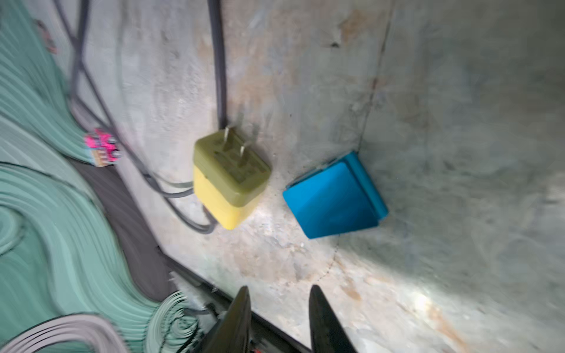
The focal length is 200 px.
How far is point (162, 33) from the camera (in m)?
0.132
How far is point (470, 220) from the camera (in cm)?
6.8
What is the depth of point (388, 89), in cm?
6.7
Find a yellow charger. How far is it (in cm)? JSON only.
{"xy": [232, 174], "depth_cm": 10.2}
